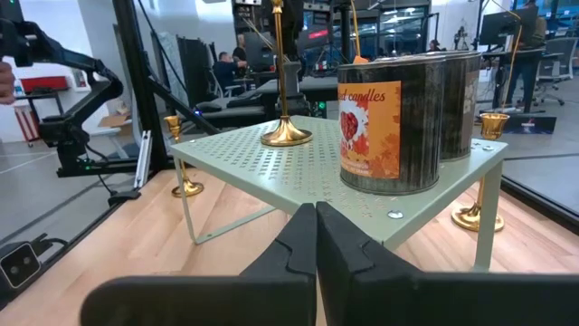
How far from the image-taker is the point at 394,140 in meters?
0.193

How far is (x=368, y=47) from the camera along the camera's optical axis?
3.543 metres

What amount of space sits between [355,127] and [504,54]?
4507 mm

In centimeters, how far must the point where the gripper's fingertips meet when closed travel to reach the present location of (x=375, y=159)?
10.7

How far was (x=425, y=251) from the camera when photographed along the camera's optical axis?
1.257ft

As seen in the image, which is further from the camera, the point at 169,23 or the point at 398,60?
the point at 169,23

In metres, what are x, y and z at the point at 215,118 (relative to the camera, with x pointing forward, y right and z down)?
(1.163, -0.290, -0.188)

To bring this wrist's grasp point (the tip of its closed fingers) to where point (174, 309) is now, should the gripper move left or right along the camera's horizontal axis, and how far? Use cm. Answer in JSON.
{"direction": "left", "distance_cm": 2.5}

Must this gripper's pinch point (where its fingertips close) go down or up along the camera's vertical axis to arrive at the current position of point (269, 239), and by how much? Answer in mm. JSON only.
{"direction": "down", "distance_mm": 90}

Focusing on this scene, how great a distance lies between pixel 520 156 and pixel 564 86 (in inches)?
94.11

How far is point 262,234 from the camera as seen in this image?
0.452 m

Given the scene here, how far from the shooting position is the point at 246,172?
27.2 centimetres

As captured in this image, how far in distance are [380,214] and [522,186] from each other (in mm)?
462

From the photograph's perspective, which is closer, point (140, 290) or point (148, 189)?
point (140, 290)

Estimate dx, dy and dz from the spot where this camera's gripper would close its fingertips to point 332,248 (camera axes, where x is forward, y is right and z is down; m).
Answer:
(-0.032, 0.001, 0.003)

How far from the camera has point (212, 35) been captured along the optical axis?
13.051 feet

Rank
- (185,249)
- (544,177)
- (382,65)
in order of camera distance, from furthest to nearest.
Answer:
(544,177)
(185,249)
(382,65)

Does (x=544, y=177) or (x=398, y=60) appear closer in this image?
(x=398, y=60)

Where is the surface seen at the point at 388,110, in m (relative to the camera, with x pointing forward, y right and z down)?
(0.187, 0.063, -0.036)

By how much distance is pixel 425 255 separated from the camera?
1.225 ft

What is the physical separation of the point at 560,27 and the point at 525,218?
507.6cm

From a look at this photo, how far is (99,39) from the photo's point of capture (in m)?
3.801

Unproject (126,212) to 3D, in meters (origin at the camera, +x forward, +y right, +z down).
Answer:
(0.555, -0.309, 0.088)

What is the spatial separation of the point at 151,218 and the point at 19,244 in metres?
0.181

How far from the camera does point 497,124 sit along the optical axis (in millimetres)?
378

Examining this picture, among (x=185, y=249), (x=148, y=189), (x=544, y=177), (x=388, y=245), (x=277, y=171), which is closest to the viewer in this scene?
(x=388, y=245)

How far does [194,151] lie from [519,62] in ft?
15.470
